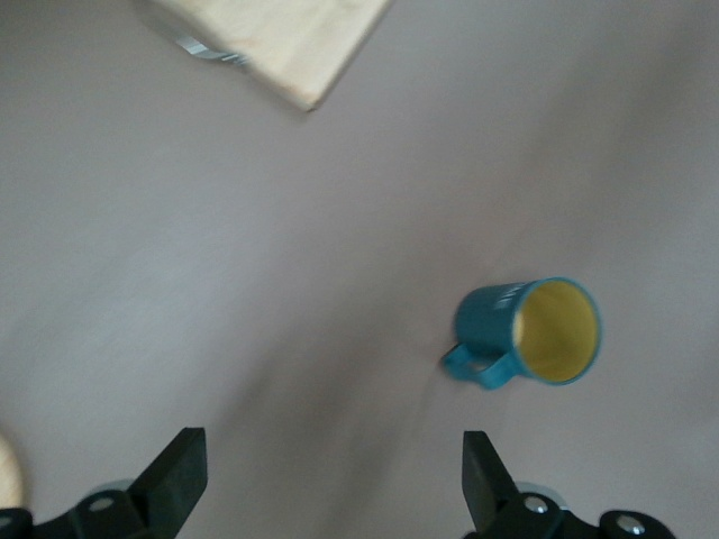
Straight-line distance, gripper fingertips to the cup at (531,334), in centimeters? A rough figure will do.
29 cm.
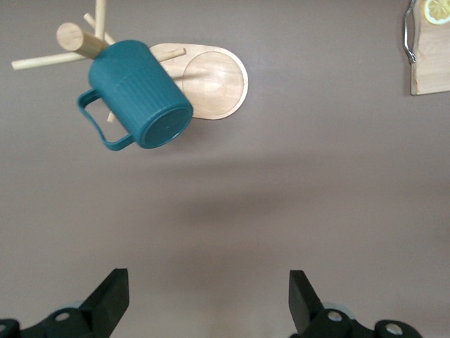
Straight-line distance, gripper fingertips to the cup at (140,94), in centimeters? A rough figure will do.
20 cm.
